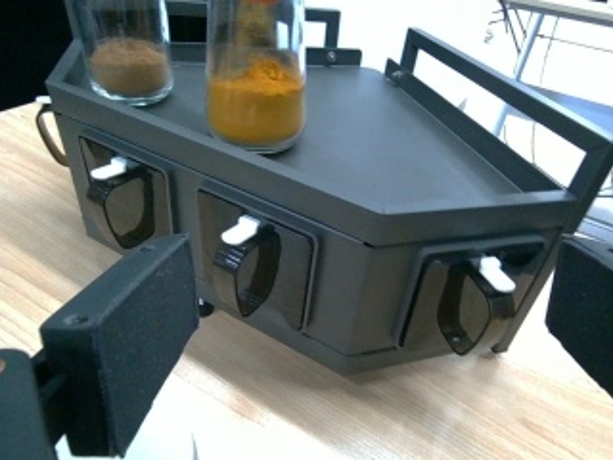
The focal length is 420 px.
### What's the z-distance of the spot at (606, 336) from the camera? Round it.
8 centimeters from the camera.

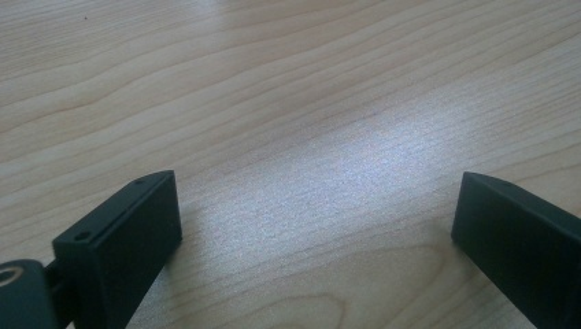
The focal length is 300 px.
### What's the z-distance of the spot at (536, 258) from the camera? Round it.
6 centimeters from the camera.

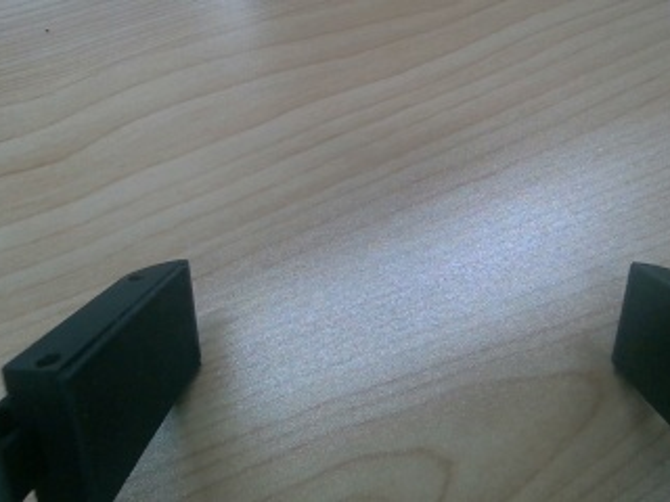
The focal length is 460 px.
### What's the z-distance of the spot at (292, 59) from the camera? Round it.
15 centimeters from the camera.

